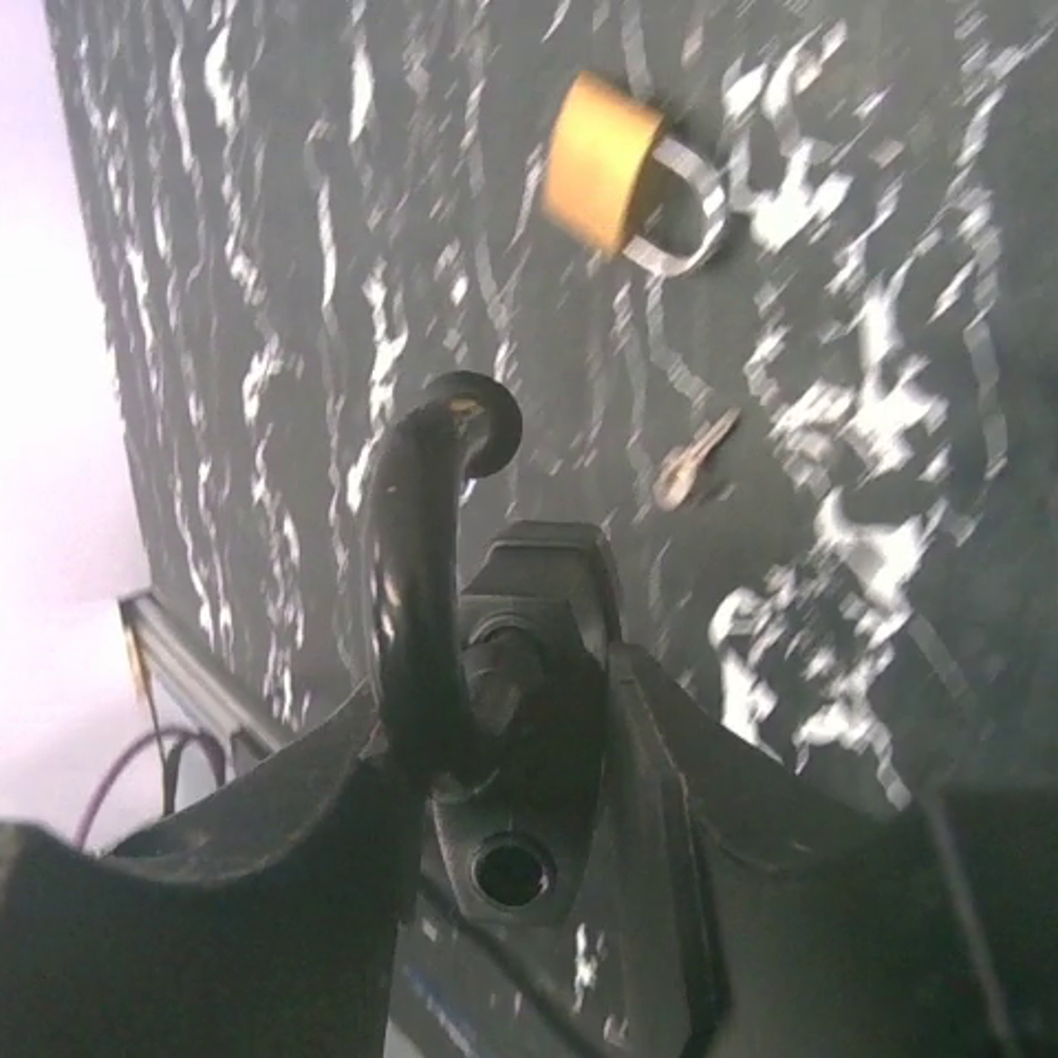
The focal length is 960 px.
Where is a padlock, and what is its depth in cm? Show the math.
Position in the image: (611, 137)
Edges: (595, 248), (664, 130)
Size in the image = √((664 - 595)² + (248 - 130)²) = 137 px
Actual size ≈ 3.4 cm
Depth = focal length · actual size / size in the image = 960 · 3.4 / 137 = 23.8 cm
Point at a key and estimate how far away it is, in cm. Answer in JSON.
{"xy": [677, 483], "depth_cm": 27.0}
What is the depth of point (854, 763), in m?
0.25
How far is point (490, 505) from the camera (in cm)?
34.6
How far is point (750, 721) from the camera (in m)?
0.27
